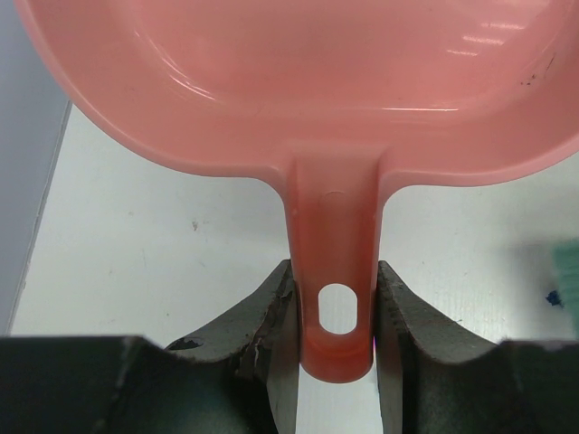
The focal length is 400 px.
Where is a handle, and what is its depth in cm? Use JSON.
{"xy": [331, 199], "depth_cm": 11.5}
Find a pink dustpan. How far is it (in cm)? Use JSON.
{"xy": [347, 99], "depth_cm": 12.7}
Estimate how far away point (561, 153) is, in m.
0.103
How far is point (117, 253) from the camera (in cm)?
38.1
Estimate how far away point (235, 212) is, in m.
0.381
